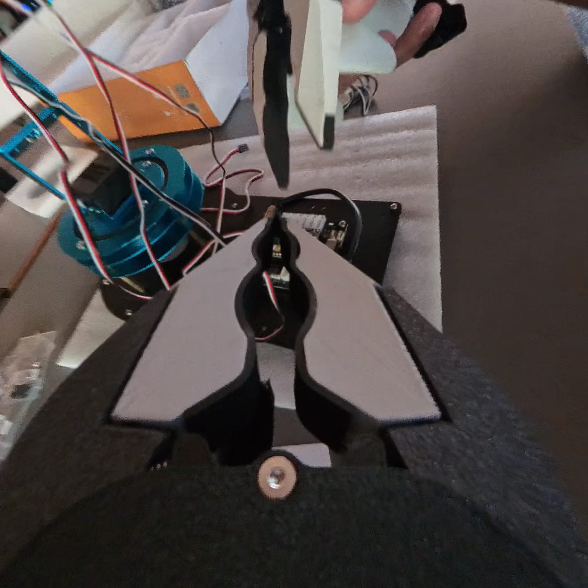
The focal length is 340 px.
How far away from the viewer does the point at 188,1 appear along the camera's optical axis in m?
0.509

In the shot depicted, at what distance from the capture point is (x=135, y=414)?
6.6 cm

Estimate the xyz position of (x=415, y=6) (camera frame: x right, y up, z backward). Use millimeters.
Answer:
(81, 192, -211)

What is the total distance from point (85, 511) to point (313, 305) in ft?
0.196

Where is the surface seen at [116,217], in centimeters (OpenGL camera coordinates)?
(-13.5, 6.0, -25.0)

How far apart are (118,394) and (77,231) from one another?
24.5 cm

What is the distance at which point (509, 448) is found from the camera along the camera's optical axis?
6.4 centimetres

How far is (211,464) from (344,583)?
0.081 ft

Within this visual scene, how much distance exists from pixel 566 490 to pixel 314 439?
0.396ft

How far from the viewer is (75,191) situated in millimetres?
246

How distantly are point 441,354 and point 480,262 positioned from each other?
7.18 inches

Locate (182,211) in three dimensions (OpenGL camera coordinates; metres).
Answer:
(-0.077, 0.058, -0.227)

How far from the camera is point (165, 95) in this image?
14.25 inches

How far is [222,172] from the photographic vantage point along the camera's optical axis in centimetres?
36.5

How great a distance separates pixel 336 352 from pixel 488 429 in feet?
0.100

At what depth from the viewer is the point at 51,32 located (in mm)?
702

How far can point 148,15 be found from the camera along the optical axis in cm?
55.9

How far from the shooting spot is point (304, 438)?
0.724ft
